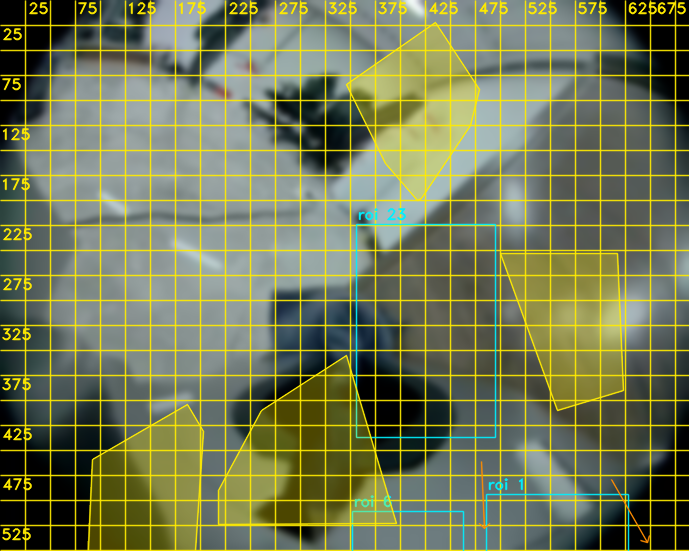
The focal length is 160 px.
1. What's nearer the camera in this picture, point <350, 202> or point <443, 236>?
point <443, 236>
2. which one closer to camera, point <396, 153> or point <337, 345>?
point <337, 345>
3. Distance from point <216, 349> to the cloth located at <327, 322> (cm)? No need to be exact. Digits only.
27
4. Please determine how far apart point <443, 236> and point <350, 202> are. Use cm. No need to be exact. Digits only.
135
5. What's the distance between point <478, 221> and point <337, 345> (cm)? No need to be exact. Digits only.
12
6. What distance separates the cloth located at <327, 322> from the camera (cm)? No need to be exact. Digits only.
10
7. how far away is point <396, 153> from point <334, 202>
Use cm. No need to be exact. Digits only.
64
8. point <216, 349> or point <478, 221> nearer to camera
point <478, 221>
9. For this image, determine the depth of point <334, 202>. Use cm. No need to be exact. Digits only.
129
